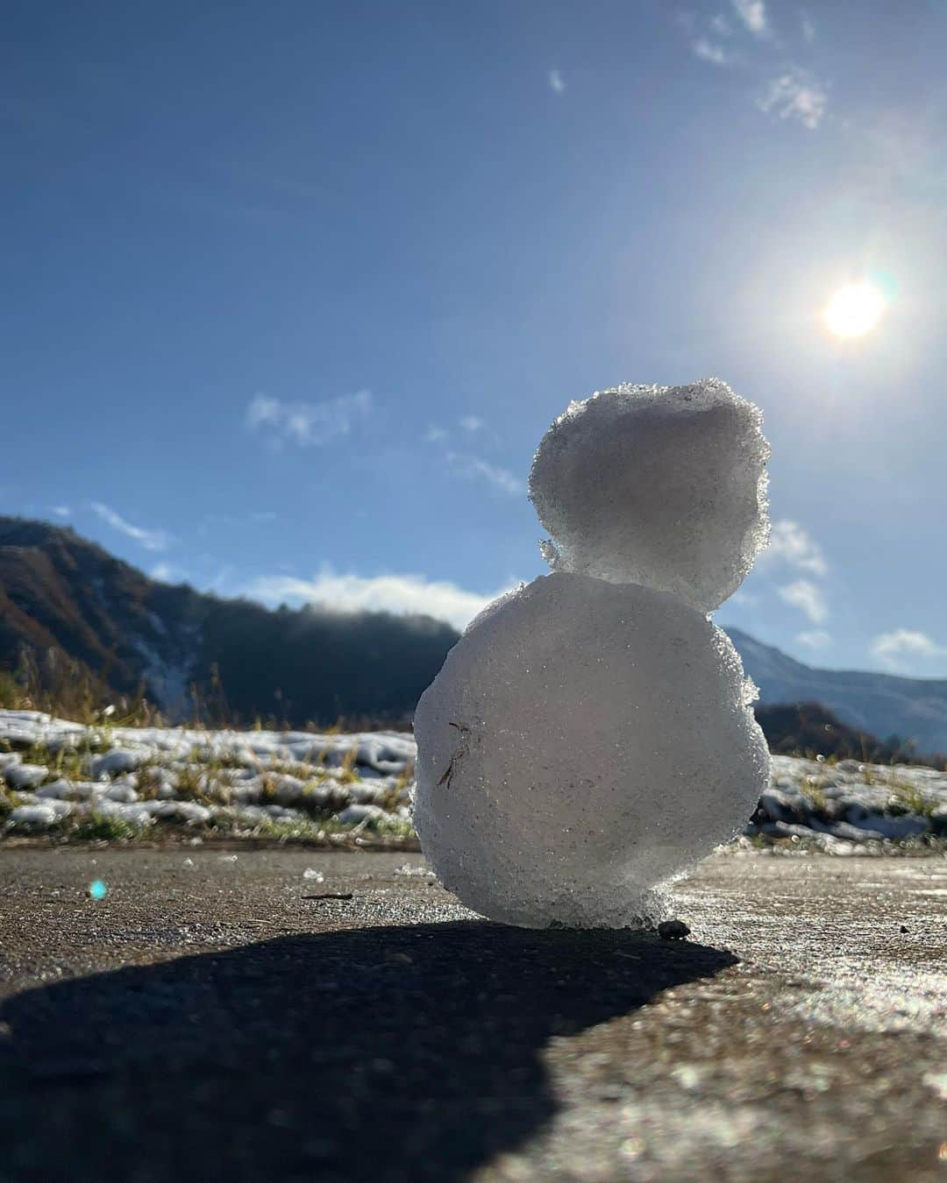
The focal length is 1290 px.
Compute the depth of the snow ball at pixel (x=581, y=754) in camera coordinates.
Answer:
Approximately 0.323 m
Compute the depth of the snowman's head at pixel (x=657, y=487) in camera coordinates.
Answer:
Approximately 0.362 m
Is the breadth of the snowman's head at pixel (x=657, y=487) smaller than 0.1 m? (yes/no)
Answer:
Yes
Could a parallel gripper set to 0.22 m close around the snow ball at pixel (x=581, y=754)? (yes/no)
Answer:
Yes
